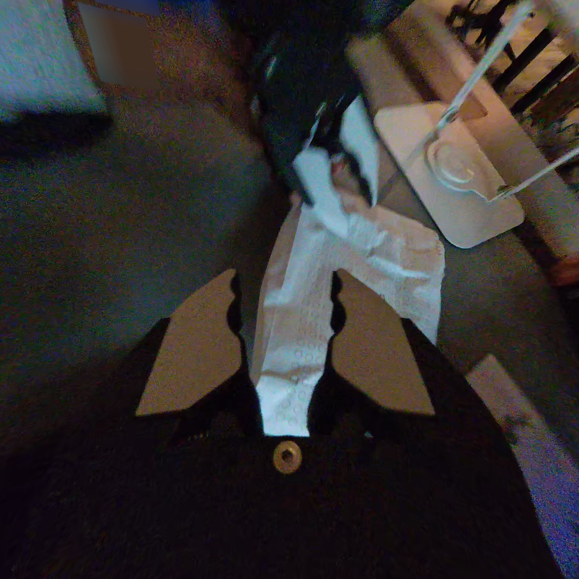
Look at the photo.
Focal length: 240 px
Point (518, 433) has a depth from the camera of 238 mm.
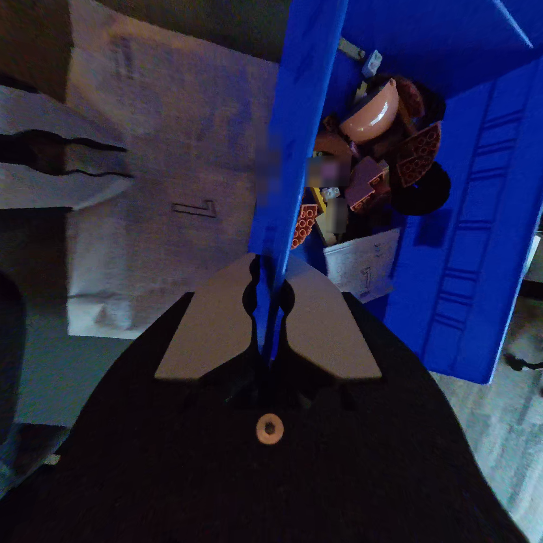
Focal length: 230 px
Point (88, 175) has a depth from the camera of 166 mm.
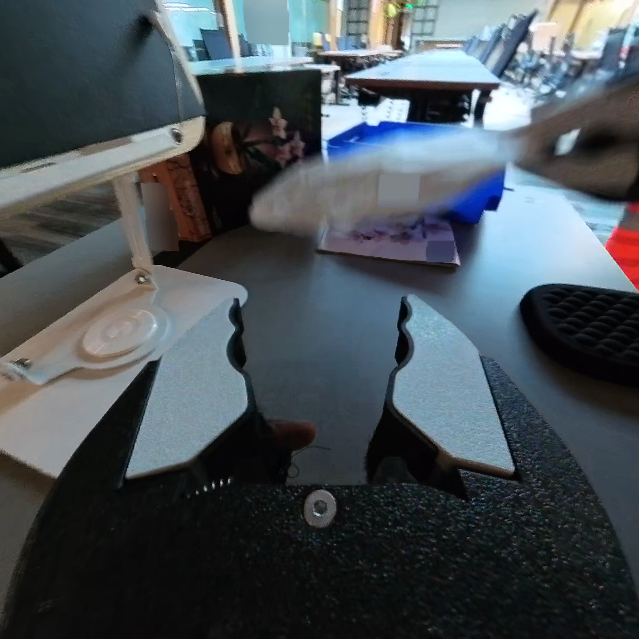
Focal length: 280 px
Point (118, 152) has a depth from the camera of 181 mm.
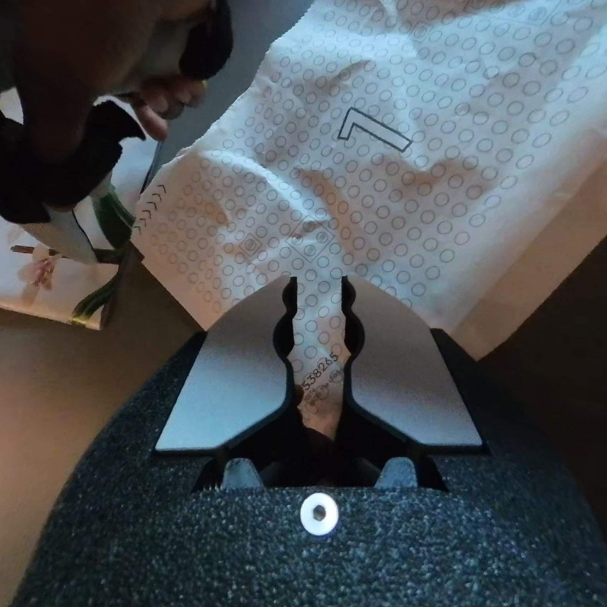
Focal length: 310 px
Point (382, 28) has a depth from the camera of 148 mm.
